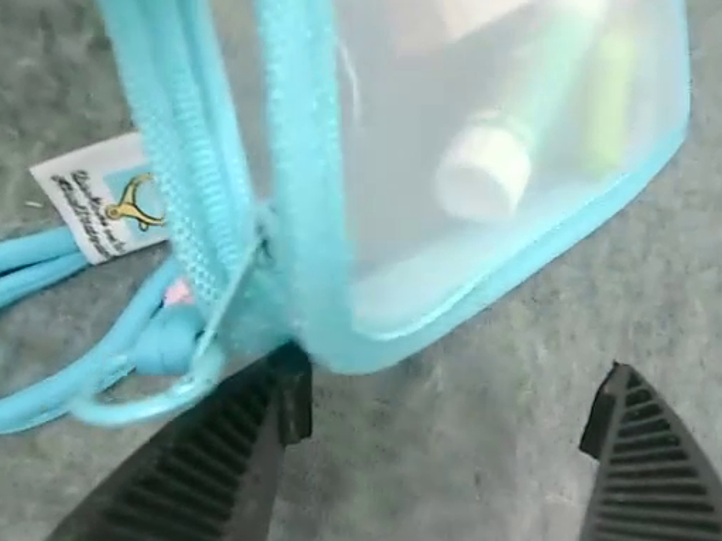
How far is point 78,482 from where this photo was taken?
14.7 cm

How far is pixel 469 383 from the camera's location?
0.202m

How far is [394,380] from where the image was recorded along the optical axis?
18.8 centimetres

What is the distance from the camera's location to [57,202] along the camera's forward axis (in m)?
0.146

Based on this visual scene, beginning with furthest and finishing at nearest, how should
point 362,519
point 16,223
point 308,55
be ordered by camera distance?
point 362,519 → point 16,223 → point 308,55

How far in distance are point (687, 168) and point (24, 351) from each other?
9.73 inches

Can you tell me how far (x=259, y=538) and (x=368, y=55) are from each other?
4.69 inches

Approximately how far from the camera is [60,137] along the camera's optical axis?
146 mm

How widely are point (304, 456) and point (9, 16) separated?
12.8 cm

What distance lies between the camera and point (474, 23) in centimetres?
18.5

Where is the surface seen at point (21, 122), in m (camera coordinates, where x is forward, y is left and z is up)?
(0.143, 0.076, 0.033)

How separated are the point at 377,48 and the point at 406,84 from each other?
0.47 inches

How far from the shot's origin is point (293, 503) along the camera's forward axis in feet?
0.566

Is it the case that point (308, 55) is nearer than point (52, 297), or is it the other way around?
point (308, 55)

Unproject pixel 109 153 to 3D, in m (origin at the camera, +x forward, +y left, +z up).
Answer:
(0.149, 0.059, 0.027)

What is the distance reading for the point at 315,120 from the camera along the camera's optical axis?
90mm

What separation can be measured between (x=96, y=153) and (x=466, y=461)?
0.139 m

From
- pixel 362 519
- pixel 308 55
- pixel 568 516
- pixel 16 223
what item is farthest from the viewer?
pixel 568 516

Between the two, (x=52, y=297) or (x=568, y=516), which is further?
(x=568, y=516)

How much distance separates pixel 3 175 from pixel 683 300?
9.46 inches

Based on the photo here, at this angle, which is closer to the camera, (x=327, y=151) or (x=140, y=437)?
(x=327, y=151)

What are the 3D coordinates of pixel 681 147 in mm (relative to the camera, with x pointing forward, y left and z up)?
(261, -131, 50)

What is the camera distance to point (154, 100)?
94 mm
